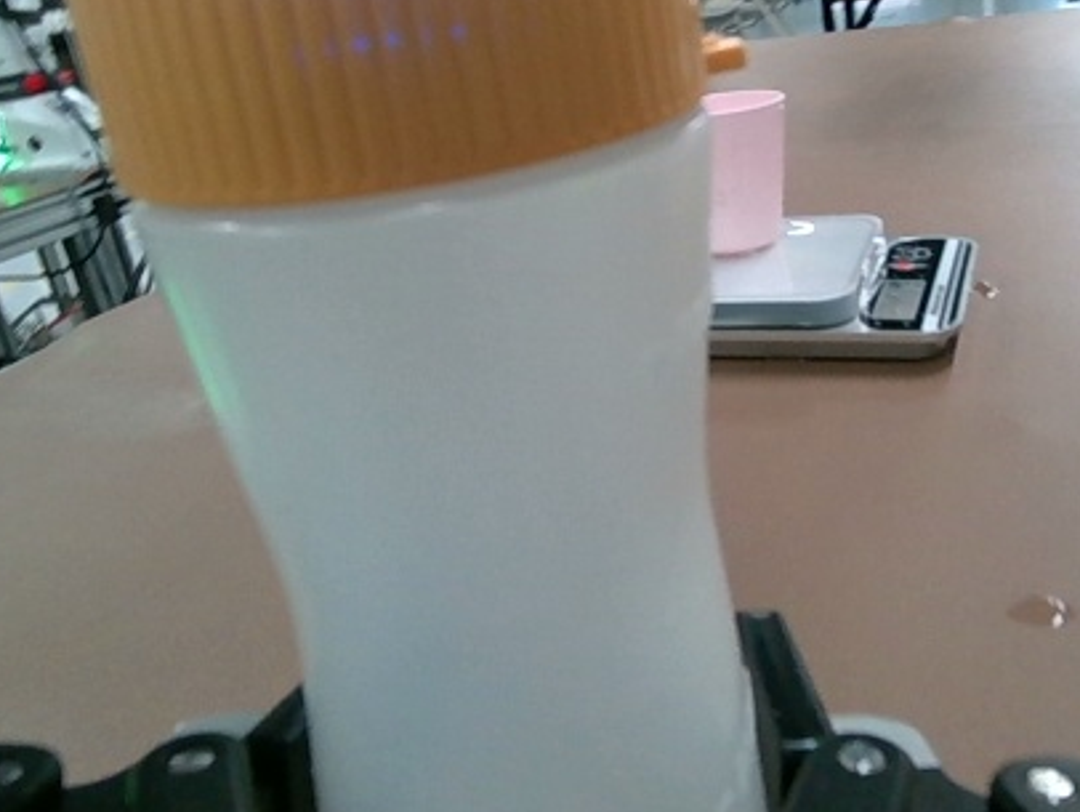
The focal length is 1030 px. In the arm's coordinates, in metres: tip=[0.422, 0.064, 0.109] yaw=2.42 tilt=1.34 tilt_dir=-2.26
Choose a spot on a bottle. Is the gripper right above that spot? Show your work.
Bottle: at (461, 416)
Where the gripper would land: below the image
Offset right in the image ≈ 0.007 m
Offset up in the image ≈ -0.063 m (as if seen from straight overhead; perspective puts the point's pixel above the landing spot)
Image right, in the arm's axes = (cos(yaw), sin(yaw)) = (cos(2.42), sin(2.42)) = (-0.751, 0.661)
Image up, in the arm's axes = (-sin(yaw), cos(yaw)) = (-0.661, -0.751)
Move = offset right * image right + offset up * image up = 0.007 * (-0.751, 0.661) + (-0.063) * (-0.661, -0.751) = (0.036, 0.052) m
Target = tip + move = (0.422, 0.064) + (0.036, 0.052) = (0.458, 0.116) m
Distance to move = sqrt(0.036^2 + 0.052^2) = 0.063 m
Lined up (within 0.02 m)? 0.063 >= 0.02, so no
